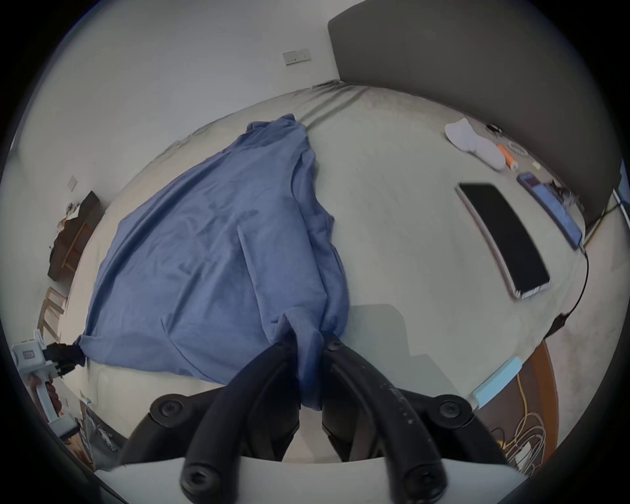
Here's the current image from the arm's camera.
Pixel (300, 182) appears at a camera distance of 0.227 m.
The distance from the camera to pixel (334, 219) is 0.196 m.
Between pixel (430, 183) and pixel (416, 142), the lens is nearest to pixel (430, 183).
